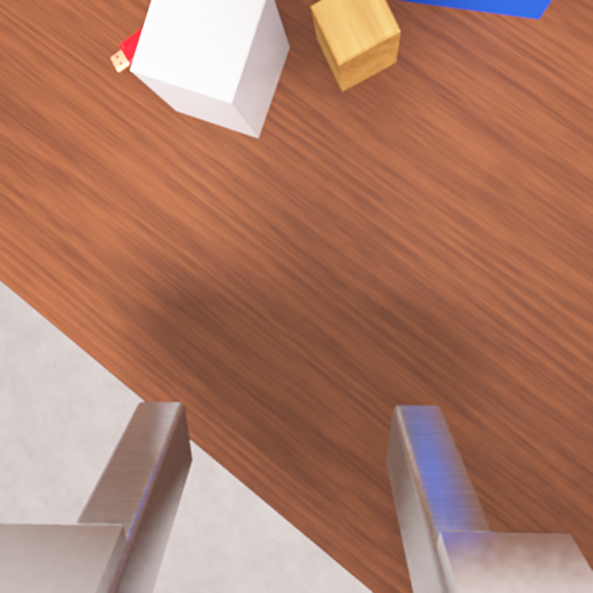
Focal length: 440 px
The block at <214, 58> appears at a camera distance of 15.7 centimeters.
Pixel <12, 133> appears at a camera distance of 21.7 centimeters.
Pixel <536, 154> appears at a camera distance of 18.0 centimeters.
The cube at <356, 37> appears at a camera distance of 16.4 centimeters.
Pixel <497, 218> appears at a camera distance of 18.4 centimeters.
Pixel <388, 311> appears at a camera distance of 19.2 centimeters.
